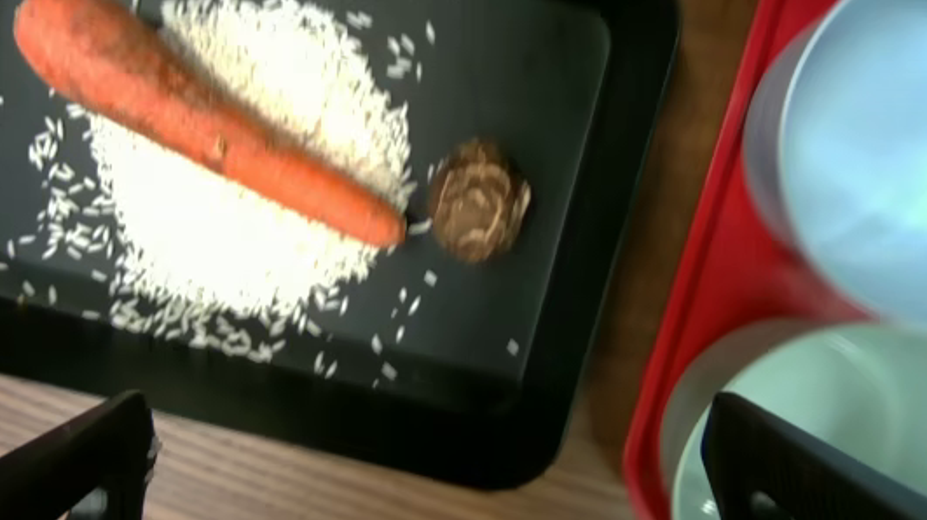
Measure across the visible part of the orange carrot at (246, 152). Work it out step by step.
Real span ≈ 14.1 cm
Opposite edges: (22, 3), (385, 245)
Apparent span = sqrt((385 - 22)^2 + (245 - 3)^2) = 436 px
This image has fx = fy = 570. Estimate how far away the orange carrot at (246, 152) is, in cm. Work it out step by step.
Depth = focal length * real span / apparent span = 570 * 14.1 / 436 = 18.4 cm
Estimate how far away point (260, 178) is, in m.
0.196
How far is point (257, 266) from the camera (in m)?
0.225
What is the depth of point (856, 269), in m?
0.203
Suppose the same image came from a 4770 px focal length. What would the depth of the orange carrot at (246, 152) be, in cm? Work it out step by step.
Depth = focal length * real span / apparent span = 4770 * 14.1 / 436 = 154.3 cm
